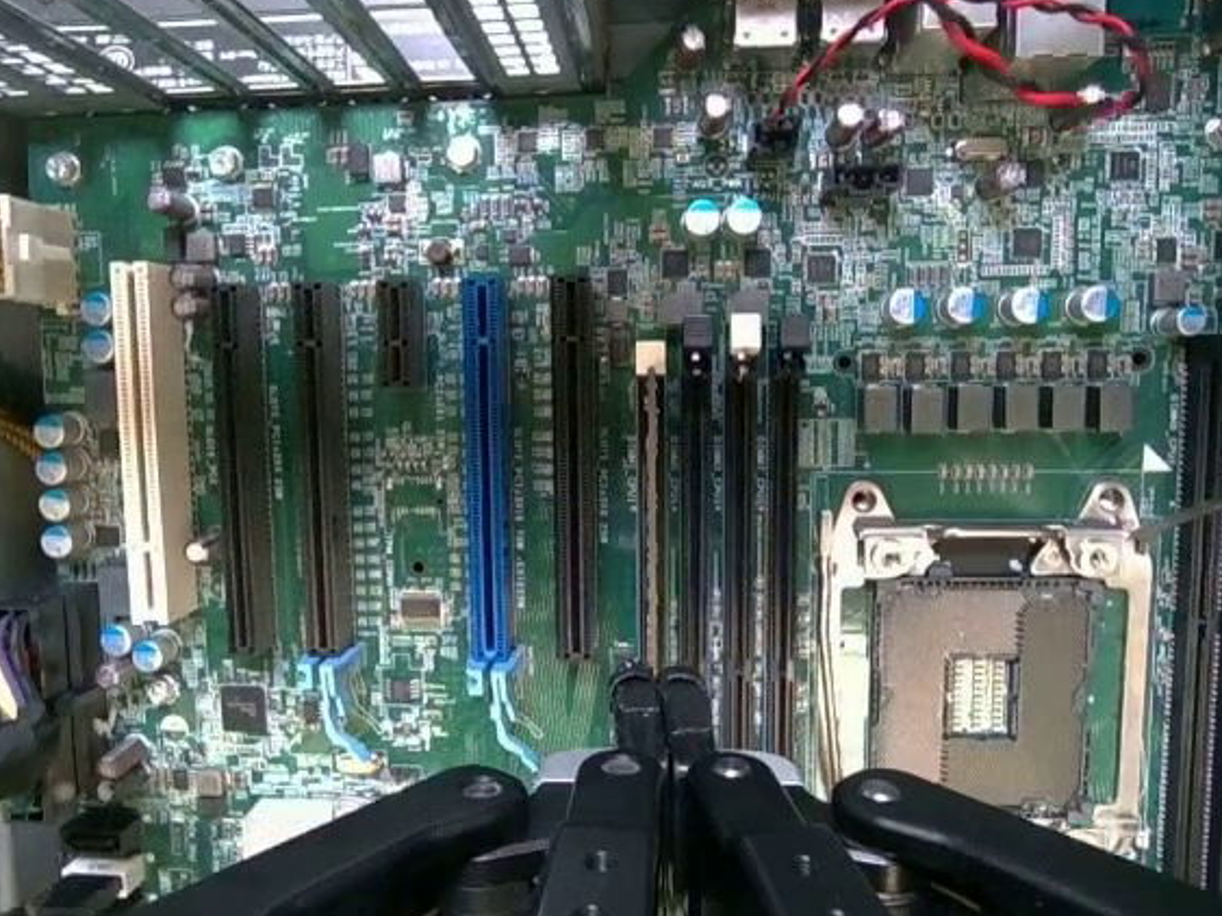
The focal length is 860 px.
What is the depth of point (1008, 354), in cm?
19.5
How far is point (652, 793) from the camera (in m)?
0.10
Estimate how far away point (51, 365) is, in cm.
21.4
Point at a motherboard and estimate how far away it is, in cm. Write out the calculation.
Location: (465, 406)
Opposite edges: (60, 442), (1184, 410)
Apparent size = sqrt((1184 - 60)**2 + (442 - 410)**2) = 1124 px
Real size ~ 26.9 cm
Depth = focal length * real size / apparent size = 860 * 26.9 / 1124 = 20.6 cm
